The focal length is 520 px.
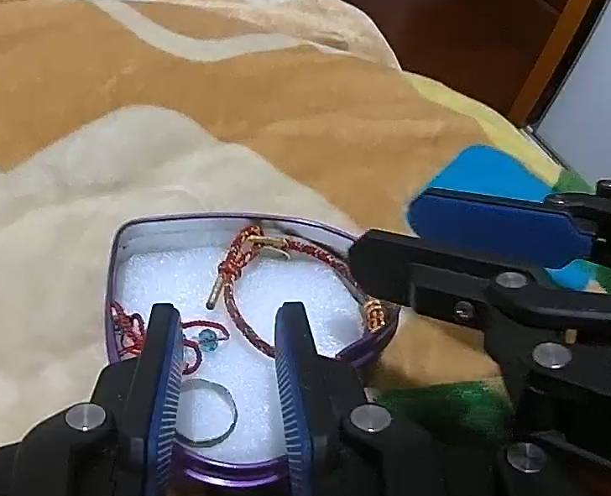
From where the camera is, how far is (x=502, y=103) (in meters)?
1.518

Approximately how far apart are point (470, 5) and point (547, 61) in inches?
37.82

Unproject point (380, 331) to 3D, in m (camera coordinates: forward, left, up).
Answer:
(0.162, -0.024, -0.027)

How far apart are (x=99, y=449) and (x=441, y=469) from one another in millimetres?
53

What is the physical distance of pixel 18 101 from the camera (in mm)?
209

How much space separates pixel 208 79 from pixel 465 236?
17.0cm

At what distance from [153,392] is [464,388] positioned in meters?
0.125

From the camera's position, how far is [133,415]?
80 mm

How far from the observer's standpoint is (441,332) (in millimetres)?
200

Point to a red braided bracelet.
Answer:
(273,275)

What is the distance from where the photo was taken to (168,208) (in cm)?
21.5

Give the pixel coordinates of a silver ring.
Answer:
[206,411]

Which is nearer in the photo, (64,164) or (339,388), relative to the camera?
(339,388)

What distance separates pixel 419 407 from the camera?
17.1 centimetres

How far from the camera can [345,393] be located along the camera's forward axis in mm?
94

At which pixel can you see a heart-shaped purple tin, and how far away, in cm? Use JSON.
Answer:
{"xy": [230, 475], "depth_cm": 12.7}

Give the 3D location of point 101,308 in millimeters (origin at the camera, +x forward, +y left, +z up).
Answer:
(182, 75, -24)

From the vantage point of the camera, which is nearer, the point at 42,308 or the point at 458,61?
the point at 42,308

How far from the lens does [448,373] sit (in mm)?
186

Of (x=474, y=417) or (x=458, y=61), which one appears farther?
(x=458, y=61)
